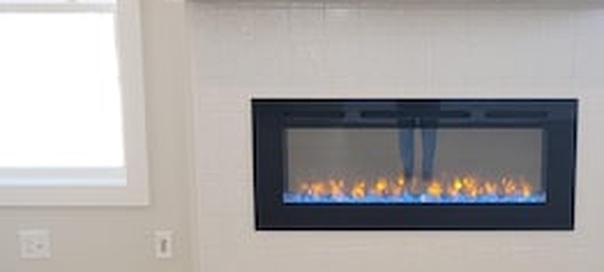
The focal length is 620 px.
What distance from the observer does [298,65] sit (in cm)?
227

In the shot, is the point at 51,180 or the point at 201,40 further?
the point at 51,180

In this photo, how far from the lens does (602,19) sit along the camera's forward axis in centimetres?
204

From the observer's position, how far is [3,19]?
2714 mm

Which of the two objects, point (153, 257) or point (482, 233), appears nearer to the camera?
point (482, 233)

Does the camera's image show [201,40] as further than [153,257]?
No

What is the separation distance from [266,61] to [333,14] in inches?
11.6

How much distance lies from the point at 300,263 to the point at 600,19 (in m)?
1.43

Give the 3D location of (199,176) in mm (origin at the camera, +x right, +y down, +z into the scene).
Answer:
(-353, 139, 2425)

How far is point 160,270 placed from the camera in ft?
9.03

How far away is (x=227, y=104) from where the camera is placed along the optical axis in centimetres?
235

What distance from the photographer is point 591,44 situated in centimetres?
207

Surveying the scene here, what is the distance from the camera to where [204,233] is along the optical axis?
8.12 ft

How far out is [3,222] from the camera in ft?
9.23

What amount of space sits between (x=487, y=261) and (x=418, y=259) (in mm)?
261

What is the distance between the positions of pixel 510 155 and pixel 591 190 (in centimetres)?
32

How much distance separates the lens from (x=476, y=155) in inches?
91.0

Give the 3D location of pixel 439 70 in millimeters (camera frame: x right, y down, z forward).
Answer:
(500, -237, 2186)

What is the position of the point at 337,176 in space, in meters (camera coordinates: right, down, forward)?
(0.15, 0.15, 2.42)

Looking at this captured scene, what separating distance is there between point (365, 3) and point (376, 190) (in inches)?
28.0

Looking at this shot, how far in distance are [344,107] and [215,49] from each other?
0.50 metres
